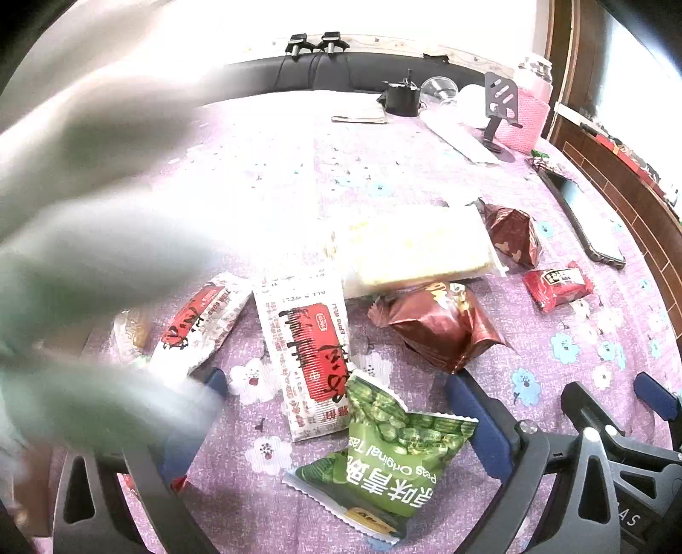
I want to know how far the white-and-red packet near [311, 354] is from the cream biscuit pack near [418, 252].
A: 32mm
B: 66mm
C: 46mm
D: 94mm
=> B
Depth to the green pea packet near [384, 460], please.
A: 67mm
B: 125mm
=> A
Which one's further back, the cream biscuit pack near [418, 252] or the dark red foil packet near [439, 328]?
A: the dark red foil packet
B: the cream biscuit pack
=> B
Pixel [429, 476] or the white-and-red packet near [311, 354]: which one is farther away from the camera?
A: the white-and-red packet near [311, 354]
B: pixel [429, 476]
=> A
